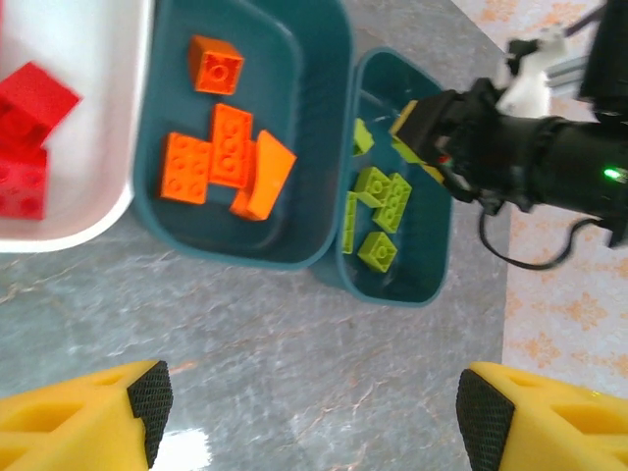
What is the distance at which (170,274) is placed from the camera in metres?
0.300

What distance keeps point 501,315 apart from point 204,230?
52.8cm

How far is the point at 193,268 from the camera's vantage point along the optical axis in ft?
1.025

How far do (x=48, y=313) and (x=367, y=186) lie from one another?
0.295 m

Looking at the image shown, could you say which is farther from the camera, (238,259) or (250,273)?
(250,273)

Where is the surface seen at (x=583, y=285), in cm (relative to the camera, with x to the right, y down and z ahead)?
(43.5, 7.7, 60.6)

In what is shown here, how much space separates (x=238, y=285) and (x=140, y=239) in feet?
0.297

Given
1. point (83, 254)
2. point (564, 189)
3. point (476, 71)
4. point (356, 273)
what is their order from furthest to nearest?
point (476, 71)
point (356, 273)
point (83, 254)
point (564, 189)

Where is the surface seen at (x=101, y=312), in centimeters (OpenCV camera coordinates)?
(-14.6, 5.4, 27.0)

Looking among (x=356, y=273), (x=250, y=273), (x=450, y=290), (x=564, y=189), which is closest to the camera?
(x=564, y=189)

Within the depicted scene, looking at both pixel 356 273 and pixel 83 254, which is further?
pixel 356 273

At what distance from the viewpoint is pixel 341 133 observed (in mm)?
330

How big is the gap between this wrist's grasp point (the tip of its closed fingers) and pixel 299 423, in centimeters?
31.7

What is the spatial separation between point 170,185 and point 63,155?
6.9 cm

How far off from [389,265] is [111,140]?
289mm

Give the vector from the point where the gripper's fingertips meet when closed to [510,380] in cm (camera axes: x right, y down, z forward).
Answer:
(4.0, -0.5, -1.5)

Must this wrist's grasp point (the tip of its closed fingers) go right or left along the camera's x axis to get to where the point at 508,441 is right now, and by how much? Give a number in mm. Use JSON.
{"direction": "right", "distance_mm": 36}

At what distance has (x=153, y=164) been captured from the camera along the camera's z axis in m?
0.289

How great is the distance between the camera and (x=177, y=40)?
1.001ft

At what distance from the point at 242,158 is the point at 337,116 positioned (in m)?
0.090

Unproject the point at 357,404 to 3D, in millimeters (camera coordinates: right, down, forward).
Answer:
(53, 185, 423)

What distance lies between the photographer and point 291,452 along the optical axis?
14.47 inches

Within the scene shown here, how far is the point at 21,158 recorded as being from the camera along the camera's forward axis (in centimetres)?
22.6

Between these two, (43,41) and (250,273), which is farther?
(250,273)

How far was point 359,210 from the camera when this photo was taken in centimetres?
42.3

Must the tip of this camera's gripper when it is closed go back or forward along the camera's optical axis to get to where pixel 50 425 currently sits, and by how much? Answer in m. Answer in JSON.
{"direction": "back", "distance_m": 0.024}

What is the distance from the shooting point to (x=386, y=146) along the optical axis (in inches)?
17.97
